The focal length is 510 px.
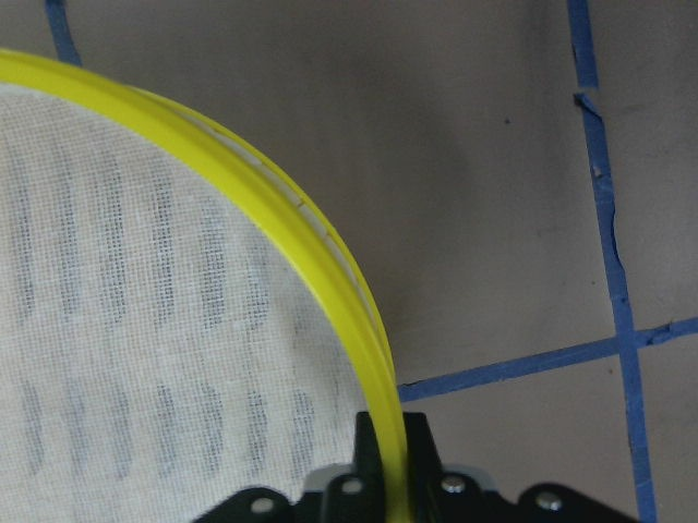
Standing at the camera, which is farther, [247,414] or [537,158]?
[537,158]

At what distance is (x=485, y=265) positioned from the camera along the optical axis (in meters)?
0.26

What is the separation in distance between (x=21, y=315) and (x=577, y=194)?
0.796 ft

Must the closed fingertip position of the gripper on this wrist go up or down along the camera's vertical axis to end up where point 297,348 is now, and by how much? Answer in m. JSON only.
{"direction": "up", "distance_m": 0.032}

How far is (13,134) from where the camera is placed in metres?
0.13

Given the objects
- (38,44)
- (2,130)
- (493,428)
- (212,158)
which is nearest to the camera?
(212,158)

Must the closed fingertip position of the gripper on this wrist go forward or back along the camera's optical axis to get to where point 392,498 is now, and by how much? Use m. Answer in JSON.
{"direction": "back", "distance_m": 0.032}

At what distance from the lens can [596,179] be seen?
256 millimetres

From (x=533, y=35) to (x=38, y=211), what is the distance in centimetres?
22.4

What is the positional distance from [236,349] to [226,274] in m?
0.02

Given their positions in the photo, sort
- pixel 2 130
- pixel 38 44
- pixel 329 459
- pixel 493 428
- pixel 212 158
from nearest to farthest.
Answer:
pixel 212 158, pixel 2 130, pixel 329 459, pixel 38 44, pixel 493 428

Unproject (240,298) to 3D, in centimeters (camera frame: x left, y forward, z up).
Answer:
(3.2, 14.7, -1.1)

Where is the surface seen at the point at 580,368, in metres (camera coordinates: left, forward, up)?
(-0.122, 0.271, -0.057)

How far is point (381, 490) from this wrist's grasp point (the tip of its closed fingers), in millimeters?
42

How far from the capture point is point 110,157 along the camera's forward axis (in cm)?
13.5

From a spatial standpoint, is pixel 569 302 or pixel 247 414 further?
pixel 569 302

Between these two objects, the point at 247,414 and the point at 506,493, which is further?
the point at 506,493

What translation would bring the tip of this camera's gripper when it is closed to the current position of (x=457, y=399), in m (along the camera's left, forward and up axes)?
(-0.045, 0.110, -0.016)

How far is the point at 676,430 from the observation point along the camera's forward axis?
0.28 meters

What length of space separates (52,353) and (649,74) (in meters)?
0.28

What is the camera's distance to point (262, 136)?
0.808 ft

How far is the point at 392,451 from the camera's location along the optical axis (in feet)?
0.41

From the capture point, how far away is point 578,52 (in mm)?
246

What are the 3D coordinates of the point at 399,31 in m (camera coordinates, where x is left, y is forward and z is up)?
(-0.023, 0.241, 0.110)

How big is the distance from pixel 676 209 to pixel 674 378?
92mm

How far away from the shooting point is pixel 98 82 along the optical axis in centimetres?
10.7

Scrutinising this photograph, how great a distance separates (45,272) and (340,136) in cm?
14.6
